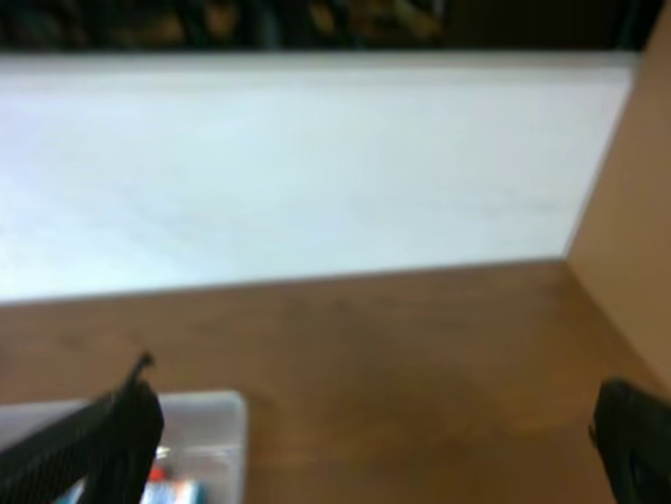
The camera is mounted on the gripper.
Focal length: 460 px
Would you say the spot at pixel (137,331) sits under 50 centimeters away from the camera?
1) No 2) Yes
1) No
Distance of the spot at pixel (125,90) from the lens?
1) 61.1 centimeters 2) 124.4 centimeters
1) 61.1 centimeters
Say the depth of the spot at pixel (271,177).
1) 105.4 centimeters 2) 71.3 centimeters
2) 71.3 centimeters
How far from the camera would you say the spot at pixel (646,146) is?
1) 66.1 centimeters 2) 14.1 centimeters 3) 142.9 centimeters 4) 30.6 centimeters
1) 66.1 centimeters
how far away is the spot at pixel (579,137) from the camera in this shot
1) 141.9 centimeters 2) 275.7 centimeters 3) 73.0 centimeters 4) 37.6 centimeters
3) 73.0 centimeters
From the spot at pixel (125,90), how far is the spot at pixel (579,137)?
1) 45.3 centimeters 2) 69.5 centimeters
2) 69.5 centimeters
